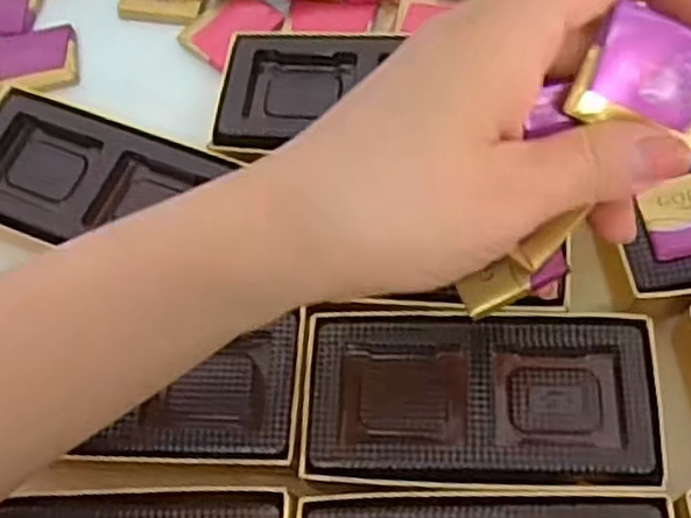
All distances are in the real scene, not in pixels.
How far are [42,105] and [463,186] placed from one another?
0.210 metres

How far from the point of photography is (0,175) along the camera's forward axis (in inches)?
13.04

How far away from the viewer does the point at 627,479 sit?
24.9 cm

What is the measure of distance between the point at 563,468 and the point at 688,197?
0.106 m

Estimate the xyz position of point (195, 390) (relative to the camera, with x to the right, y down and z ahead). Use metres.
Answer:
(-0.051, 0.045, 0.285)

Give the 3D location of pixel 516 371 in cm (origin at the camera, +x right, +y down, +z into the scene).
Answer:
(5.8, 3.8, 27.2)

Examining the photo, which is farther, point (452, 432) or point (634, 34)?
point (452, 432)

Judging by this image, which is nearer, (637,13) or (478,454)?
(637,13)

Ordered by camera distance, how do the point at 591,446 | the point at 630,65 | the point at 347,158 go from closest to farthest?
the point at 347,158 → the point at 630,65 → the point at 591,446

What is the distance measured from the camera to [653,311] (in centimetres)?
26.9

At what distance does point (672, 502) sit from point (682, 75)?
126 millimetres

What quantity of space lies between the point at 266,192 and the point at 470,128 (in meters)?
0.051

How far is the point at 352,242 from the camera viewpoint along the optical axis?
0.190 metres

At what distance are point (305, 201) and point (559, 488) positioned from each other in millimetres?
131

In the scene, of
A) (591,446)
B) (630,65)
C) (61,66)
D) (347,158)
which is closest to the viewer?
(347,158)

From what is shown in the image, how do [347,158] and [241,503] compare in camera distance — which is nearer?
[347,158]

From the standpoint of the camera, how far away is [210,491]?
262mm

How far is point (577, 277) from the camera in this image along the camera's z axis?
306 mm

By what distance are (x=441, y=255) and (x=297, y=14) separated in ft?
0.687

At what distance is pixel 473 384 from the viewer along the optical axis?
26.5 centimetres

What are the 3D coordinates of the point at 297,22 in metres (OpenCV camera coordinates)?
(-0.021, -0.106, 0.370)

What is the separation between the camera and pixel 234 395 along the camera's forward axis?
0.929 feet

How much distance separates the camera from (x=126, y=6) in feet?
1.268
